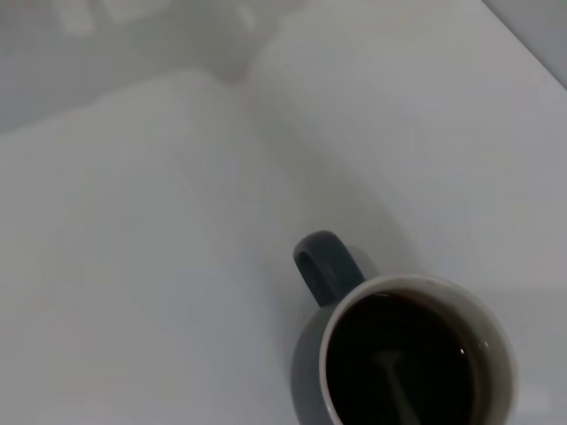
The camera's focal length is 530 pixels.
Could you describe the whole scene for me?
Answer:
A dark grey mug with a pale rim sits on a smooth white surface, seen from above and cut off by the bottom edge of the photo. It holds a dark liquid with light reflecting off it. The surface is mostly bare, with blurry grey and slightly reddish reflections or shadows toward the top left.
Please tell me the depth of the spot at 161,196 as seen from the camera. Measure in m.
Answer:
0.317 meters.
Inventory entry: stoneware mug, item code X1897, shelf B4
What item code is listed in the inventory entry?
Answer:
The listed item code is X1897.
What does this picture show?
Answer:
It shows a dark mug containing a dark liquid on a white surface, viewed from above.
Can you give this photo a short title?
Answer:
Mug of dark drink
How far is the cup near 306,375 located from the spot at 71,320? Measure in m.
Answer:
0.128 meters.
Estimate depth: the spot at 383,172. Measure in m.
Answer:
0.335 meters.
